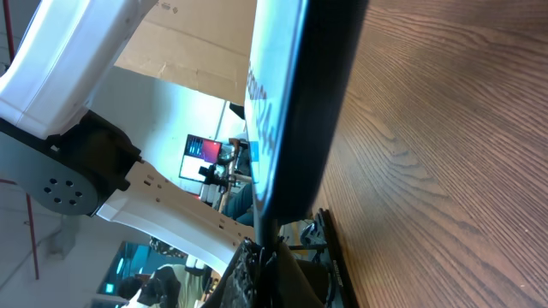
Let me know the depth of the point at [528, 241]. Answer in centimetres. It's about 21.4 centimetres away.
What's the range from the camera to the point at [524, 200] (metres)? I'd estimate 0.224 metres.
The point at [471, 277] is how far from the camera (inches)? Around 9.7 inches.
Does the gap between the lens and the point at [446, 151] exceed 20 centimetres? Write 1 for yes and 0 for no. 1
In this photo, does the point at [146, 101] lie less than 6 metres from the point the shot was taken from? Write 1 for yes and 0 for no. 1
